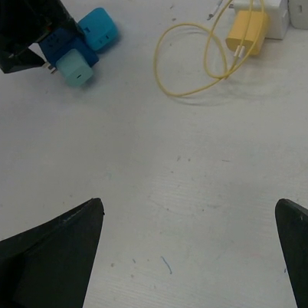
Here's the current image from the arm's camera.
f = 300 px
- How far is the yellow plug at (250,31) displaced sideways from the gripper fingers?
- Right: 7.2cm
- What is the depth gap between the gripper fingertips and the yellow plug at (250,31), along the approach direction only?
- 27.5cm
